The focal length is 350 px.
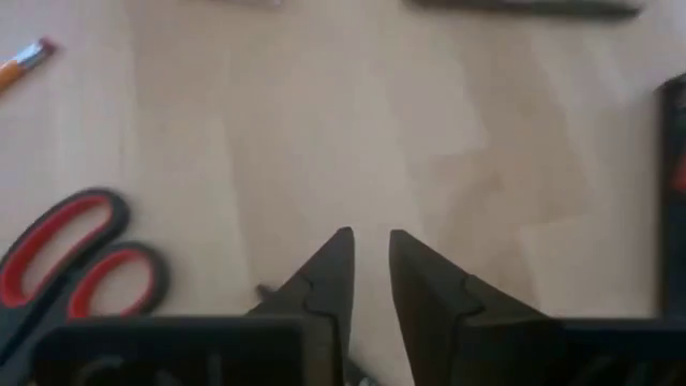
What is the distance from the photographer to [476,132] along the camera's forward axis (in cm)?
19.6

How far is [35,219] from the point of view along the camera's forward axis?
0.18 metres

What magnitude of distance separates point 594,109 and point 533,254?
9.5 centimetres

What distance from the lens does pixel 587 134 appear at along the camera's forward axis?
0.20 metres

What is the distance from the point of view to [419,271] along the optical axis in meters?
0.08

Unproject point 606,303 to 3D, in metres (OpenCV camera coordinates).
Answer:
(0.133, 0.057, 0.173)

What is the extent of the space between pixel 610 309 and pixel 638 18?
0.18 metres

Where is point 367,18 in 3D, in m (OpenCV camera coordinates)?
(0.015, -0.106, 0.214)

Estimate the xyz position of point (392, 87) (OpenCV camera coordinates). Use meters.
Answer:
(0.030, -0.060, 0.202)

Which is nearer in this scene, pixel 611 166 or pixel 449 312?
pixel 449 312

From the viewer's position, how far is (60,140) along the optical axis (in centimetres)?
19.3

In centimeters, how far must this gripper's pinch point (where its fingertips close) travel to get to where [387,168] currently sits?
8.8

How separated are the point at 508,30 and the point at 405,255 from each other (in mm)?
188

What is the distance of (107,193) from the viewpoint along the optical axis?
0.597 feet

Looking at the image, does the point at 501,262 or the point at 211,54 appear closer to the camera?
the point at 501,262

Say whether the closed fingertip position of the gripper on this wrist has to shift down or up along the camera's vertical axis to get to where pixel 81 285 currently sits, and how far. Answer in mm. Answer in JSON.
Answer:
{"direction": "down", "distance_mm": 27}

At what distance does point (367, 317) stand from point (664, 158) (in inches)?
7.32

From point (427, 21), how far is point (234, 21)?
4.66 inches

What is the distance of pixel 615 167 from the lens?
0.19 meters

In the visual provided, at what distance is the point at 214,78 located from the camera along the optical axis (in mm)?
203

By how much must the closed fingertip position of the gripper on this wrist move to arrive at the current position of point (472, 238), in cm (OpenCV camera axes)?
(5.7, 0.6, 7.2)

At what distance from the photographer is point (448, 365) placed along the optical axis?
68mm

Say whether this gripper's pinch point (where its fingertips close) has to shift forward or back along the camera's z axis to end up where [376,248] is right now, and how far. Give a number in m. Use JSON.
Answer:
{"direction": "forward", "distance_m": 0.071}

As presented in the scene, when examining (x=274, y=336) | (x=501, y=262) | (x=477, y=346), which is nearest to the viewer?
(x=274, y=336)

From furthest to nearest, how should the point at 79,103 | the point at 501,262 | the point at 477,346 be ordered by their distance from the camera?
the point at 79,103, the point at 501,262, the point at 477,346

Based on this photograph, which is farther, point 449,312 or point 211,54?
point 211,54

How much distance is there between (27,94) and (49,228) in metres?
0.09
